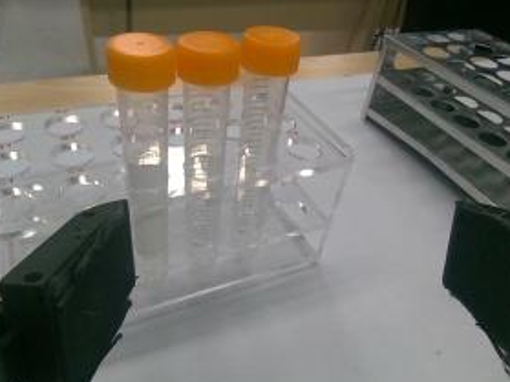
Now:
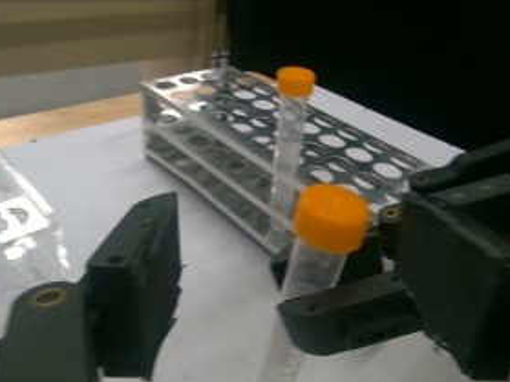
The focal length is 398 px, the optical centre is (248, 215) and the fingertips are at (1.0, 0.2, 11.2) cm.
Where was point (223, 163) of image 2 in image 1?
[474, 133]
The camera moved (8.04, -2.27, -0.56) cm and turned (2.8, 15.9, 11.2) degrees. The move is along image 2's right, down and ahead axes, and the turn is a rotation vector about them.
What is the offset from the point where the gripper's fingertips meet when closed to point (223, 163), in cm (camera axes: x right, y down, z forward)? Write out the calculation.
Same point in image 1: (474, 133)
Lens distortion: small
Without the rotation = (474, 133) rotated by (-2.8, -15.9, -11.2) degrees = (329, 133)
Parallax in x = 329 - 223 = 106 px
Pixels from centre = 329 - 248 = 81 px
Depth = (focal length * move right - pixels from centre * move ahead) / parallax = (398 * 8.04 - 81 * (-0.56)) / 106 = (3199.92 - (-45.36)) / 106 = 3245.28 / 106 = 30.6 cm
Right of the camera = (x - centre x) * depth / focal length = (223 - 248) * 30.6 / 398 = -1.9 cm
Down from the camera = (y - centre y) * depth / focal length = (163 - 215) * 30.6 / 398 = -4.0 cm
From the fingertips = (right, down, depth) - fingertips = (-1.9, -4.0, 30.6) - (1.0, 0.2, 11.2) = (-2.9, -4.2, 19.4) cm
Between the fingers? no
